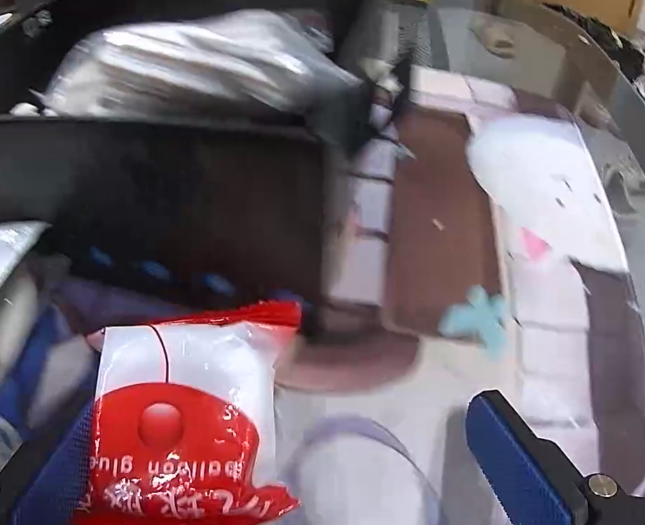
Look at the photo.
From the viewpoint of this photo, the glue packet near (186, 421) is 0.090 m away.
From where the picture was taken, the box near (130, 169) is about 0.088 m away.
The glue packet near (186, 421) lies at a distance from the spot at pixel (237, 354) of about 0.021 m.
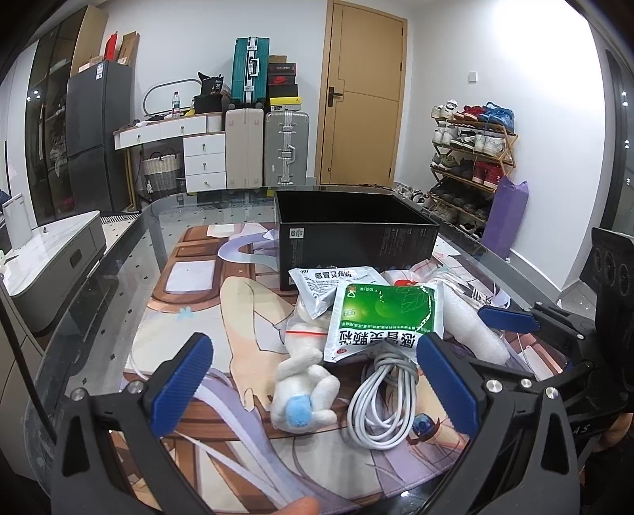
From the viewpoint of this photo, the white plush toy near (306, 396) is 0.127 m away.
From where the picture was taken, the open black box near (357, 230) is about 0.228 m away.
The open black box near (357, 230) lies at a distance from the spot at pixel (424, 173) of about 2.340 m.
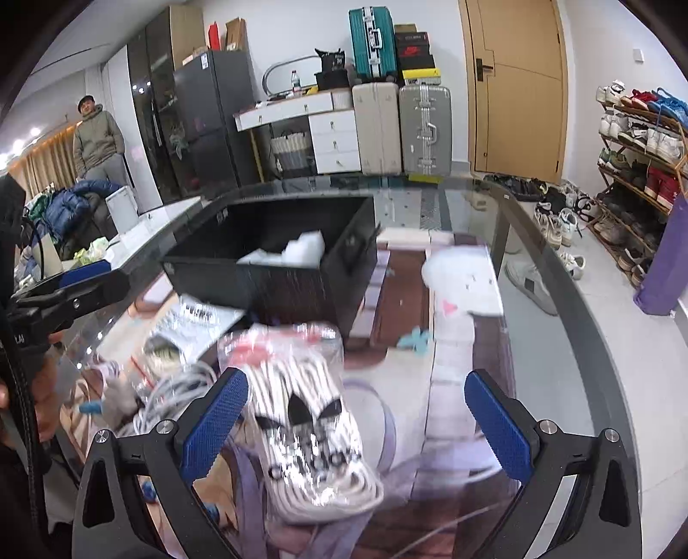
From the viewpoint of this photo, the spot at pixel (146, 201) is 2.343 m away.
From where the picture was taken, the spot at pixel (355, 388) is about 0.169 m away.
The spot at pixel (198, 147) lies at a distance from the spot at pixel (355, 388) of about 2.575 m.
